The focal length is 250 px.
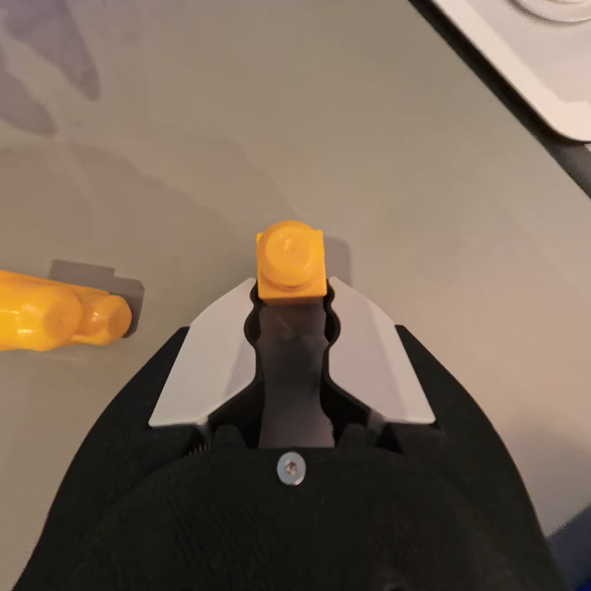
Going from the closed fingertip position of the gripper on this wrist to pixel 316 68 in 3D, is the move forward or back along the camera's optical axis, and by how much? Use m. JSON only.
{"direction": "forward", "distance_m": 0.027}

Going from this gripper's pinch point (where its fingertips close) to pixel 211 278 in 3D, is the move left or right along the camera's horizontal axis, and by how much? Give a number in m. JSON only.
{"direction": "left", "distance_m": 0.050}

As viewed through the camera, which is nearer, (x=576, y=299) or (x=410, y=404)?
(x=410, y=404)

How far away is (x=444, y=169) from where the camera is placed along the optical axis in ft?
0.532

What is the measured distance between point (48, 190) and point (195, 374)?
17.8cm

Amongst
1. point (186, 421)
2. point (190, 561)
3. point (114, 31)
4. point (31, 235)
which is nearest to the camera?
point (190, 561)

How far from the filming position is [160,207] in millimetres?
158

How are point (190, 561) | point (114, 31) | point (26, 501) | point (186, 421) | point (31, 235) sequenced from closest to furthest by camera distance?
point (190, 561)
point (186, 421)
point (26, 501)
point (31, 235)
point (114, 31)

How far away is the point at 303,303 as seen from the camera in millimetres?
138

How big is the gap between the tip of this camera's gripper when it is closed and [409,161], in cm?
11.3

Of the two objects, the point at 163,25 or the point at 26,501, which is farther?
the point at 163,25

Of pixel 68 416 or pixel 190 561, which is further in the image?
pixel 68 416

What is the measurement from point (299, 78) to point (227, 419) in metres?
0.212

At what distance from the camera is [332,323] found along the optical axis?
99 millimetres

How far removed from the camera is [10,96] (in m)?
0.168

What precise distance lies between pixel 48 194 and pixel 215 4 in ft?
0.585

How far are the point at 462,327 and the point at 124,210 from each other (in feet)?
0.725

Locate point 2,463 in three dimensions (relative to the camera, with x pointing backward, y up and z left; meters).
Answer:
(-0.136, -0.092, 0.161)

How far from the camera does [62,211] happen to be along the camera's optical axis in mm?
157

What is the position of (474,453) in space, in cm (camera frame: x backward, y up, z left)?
(-5.6, -3.6, -4.0)

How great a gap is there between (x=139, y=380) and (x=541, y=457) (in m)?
0.205

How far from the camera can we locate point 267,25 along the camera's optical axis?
17.7 centimetres

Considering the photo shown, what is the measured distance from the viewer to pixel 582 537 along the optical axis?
0.434 ft

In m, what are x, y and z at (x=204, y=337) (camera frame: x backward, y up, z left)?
(-0.089, -0.015, 0.032)

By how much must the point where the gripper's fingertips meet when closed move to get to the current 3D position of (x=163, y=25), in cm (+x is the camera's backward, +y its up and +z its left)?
(-3.2, 18.6, 9.3)

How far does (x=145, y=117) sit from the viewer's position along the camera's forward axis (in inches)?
6.56

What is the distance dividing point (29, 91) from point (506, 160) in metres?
0.324
